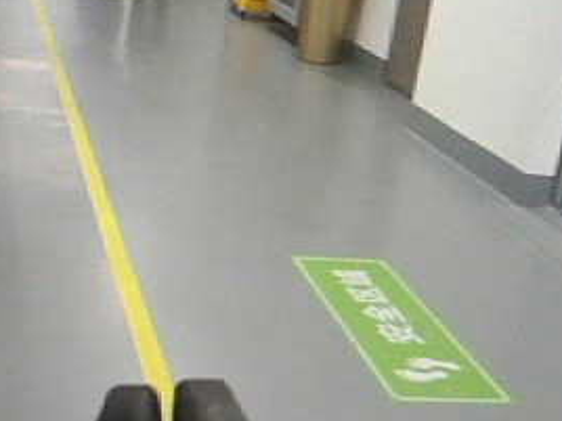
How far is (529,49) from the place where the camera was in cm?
377.0

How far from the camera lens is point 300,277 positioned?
2919mm

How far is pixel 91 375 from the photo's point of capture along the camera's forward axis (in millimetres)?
2177

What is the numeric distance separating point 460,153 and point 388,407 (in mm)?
2035

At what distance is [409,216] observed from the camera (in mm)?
3398

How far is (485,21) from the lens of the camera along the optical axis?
158.99 inches

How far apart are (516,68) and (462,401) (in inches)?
73.36

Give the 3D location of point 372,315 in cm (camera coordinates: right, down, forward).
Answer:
(22.6, 26.2, 263.6)

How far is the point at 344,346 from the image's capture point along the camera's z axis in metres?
2.54

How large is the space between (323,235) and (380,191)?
1.379ft

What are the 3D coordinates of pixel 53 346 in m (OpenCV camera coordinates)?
(-0.503, 0.304, 2.271)

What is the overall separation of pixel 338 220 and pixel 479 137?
2.874ft

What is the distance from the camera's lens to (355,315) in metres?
2.75

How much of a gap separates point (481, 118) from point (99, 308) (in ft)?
6.65

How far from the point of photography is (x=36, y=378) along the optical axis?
2124 millimetres

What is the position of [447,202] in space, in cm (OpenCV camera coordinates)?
(56.4, -2.9, 361.7)

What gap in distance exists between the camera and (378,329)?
2.56m
